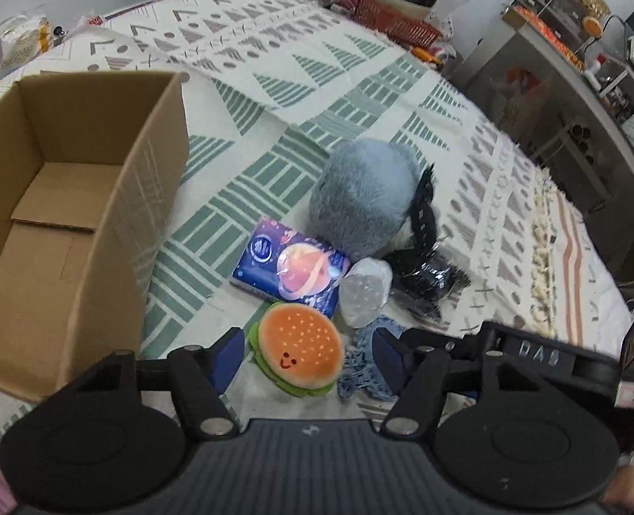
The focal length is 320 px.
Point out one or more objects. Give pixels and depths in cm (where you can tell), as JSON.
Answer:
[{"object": "clear wrapper", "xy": [428, 279]}, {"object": "patterned blanket", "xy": [356, 77], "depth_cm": 39.0}]

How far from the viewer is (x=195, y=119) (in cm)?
26.8

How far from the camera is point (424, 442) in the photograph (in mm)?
57

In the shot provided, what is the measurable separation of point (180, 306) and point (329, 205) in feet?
0.39

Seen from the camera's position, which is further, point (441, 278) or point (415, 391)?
point (441, 278)

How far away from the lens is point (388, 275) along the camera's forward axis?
0.21 meters

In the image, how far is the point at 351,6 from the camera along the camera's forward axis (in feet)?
1.99

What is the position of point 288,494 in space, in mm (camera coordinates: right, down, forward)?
(-4, 40, 42)

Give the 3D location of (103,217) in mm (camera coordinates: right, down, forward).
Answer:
(-84, -16, 104)

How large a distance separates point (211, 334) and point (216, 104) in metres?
0.22

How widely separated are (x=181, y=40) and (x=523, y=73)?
86.6cm

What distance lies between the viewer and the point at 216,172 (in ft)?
0.82

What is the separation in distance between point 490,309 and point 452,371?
0.23 m

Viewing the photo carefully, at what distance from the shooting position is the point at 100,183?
0.21 m

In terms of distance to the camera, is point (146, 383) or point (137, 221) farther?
point (137, 221)

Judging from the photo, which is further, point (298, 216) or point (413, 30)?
point (413, 30)

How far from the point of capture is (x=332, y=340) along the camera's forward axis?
188 millimetres

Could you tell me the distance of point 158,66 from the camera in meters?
0.28
